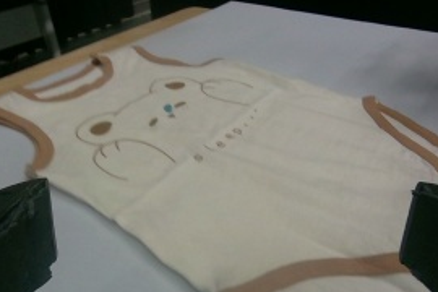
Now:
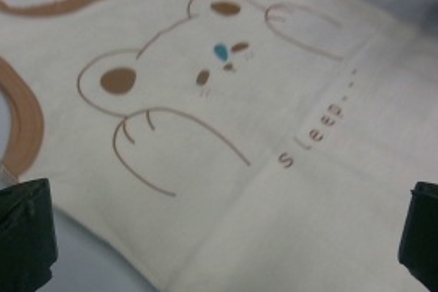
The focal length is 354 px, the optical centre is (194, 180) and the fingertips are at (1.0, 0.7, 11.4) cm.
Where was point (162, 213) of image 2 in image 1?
[117, 187]
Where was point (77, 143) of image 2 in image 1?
[72, 159]
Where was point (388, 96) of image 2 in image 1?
[276, 120]
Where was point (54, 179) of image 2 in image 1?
[56, 174]
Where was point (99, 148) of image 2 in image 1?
[85, 160]
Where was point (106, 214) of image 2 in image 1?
[84, 188]
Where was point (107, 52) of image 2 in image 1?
[96, 115]
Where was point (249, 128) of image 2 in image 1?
[177, 144]
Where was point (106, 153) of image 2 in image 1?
[88, 162]
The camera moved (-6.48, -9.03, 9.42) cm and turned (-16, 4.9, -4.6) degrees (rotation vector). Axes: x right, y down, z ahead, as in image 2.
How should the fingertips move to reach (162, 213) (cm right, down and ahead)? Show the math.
Same point in image 1: (117, 187)
Lens distortion: small
Corrected for the turn = (117, 187) rotated by (16, -4.9, 4.6) degrees = (85, 77)
Shift in y = 77 − 213 = -136 px
Pixels from centre = 77 − 180 = -103 px
Depth = (focal length × move down − pixels from centre × move ahead) / shift = (354 × (-9.03) − (-103) × 9.42) / (-136) = (-3196.62 − (-970.26)) / (-136) = -2226.36 / (-136) = 16.4 cm
Right of the camera = (x − centre x) × depth / focal length = (162 − 194) × 16.4 / 354 = -1.5 cm
Down from the camera = (y − centre y) × depth / focal length = (213 − 180) × 16.4 / 354 = 1.5 cm
From the fingertips = (right, down, depth) − fingertips = (-1.5, 1.5, 16.4) − (1.0, 0.7, 11.4) = (-2.5, 0.8, 5.0) cm
Between the fingers? no
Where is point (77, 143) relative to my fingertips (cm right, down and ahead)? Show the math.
Same point in image 1: (72, 159)
Lens distortion: small
Corrected for the turn = (72, 159) rotated by (16, -4.9, 4.6) degrees = (34, 40)
Shift in y = 40 − 143 = -103 px
Pixels from centre = 40 − 180 = -140 px
Depth = (focal length × move down − pixels from centre × move ahead) / shift = (354 × (-9.03) − (-140) × 9.42) / (-103) = (-3196.62 − (-1318.8)) / (-103) = -1877.82 / (-103) = 18.2 cm
Right of the camera = (x − centre x) × depth / focal length = (77 − 194) × 18.2 / 354 = -6.0 cm
Down from the camera = (y − centre y) × depth / focal length = (143 − 180) × 18.2 / 354 = -1.9 cm
From the fingertips = (right, down, depth) − fingertips = (-6.0, -1.9, 18.2) − (1.0, 0.7, 11.4) = (-7.0, -2.6, 6.8) cm
Between the fingers? no
